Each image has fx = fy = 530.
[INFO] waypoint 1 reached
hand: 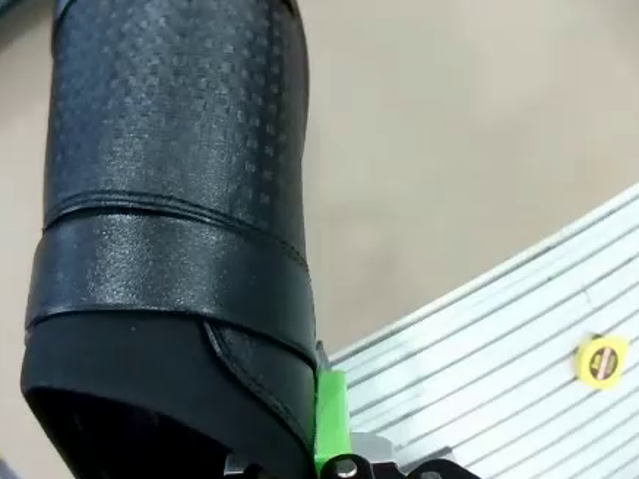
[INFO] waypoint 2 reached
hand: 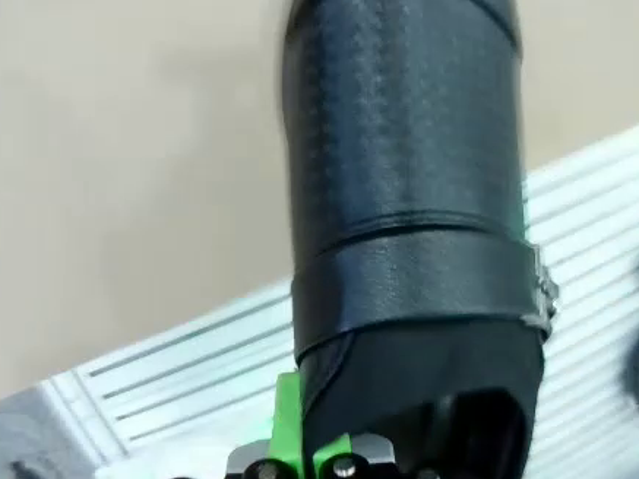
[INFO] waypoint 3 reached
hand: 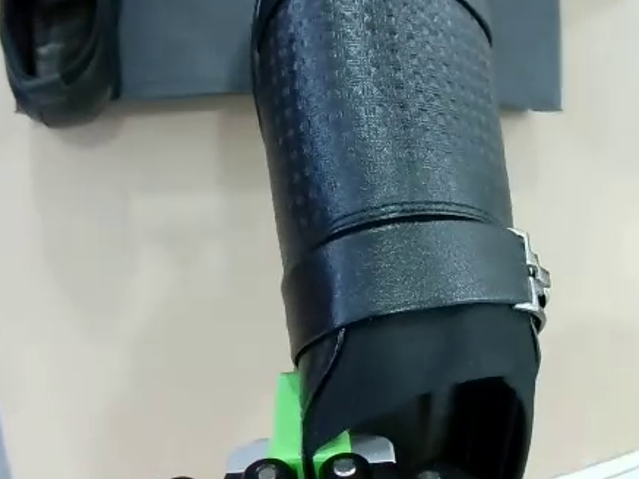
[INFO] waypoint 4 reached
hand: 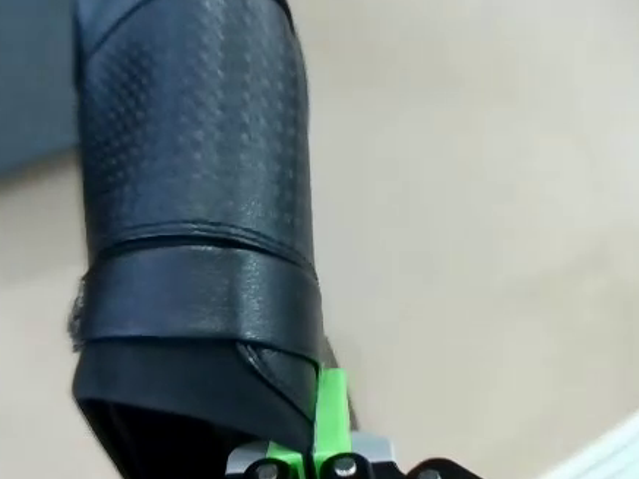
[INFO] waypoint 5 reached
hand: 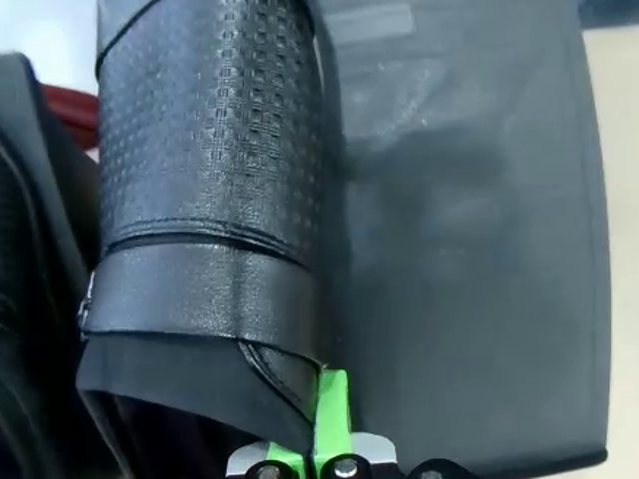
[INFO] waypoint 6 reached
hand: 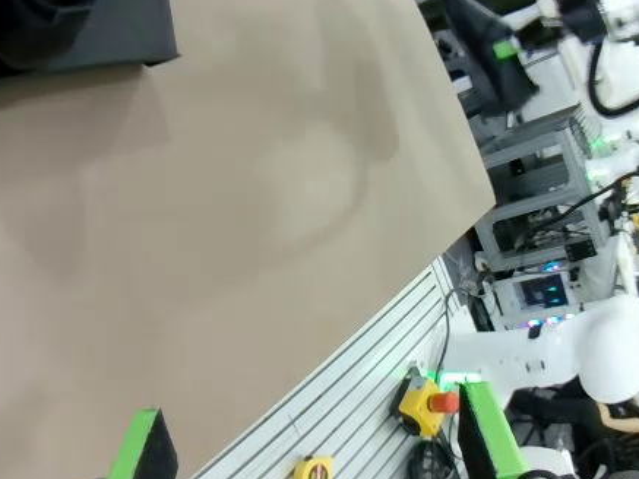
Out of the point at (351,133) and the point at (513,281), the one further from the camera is the point at (513,281).
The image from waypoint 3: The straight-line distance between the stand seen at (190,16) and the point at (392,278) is 31.7 centimeters.
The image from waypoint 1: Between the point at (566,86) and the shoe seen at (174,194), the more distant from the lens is the point at (566,86).
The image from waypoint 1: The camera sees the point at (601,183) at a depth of 41.0 centimeters.
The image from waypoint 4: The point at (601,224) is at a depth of 43.2 centimeters.
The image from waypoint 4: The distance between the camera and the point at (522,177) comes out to 42.3 centimeters.
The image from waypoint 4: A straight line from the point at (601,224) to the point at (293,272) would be 40.3 centimeters long.
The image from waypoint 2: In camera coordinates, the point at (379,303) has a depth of 12.5 centimeters.
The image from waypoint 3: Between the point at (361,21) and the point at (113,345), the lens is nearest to the point at (361,21).
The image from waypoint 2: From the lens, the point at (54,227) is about 33.8 centimeters away.
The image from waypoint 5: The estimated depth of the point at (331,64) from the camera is 21.9 centimeters.
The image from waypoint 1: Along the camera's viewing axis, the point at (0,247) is 41.2 centimeters out.
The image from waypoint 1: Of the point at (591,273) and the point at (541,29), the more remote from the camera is the point at (591,273).
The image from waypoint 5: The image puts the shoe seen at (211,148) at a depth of 12.2 centimeters.
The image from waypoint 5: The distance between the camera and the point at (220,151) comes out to 12.2 centimeters.
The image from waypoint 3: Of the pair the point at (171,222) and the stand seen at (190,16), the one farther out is the point at (171,222).
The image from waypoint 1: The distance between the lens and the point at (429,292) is 41.3 centimeters.
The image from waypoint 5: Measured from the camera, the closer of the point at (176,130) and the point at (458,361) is the point at (176,130).
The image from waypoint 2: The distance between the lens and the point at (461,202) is 13.6 centimeters.
